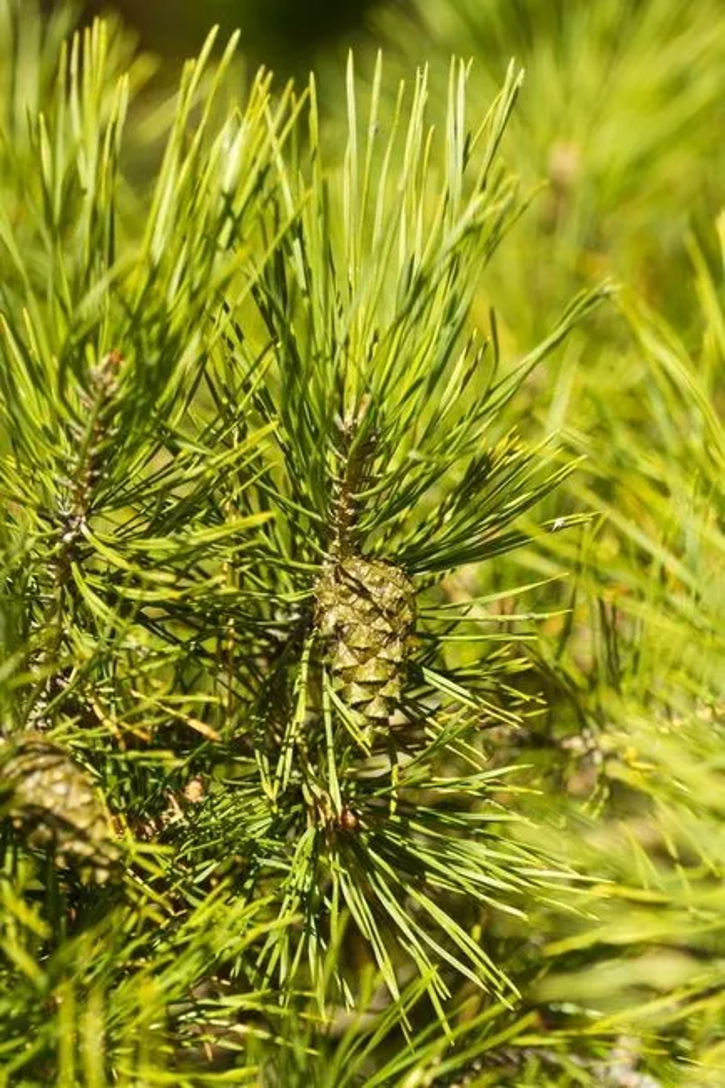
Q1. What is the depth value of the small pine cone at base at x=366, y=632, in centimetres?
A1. Around 50 centimetres.

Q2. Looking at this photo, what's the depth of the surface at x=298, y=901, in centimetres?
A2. Close to 50 centimetres.

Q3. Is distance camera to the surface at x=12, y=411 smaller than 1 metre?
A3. yep

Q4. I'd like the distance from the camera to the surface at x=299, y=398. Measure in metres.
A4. 0.49 metres from the camera.

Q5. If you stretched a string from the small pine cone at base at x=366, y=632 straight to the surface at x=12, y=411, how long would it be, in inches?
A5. Best guess: 4 inches.

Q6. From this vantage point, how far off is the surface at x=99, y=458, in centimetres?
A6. It's 48 centimetres away.

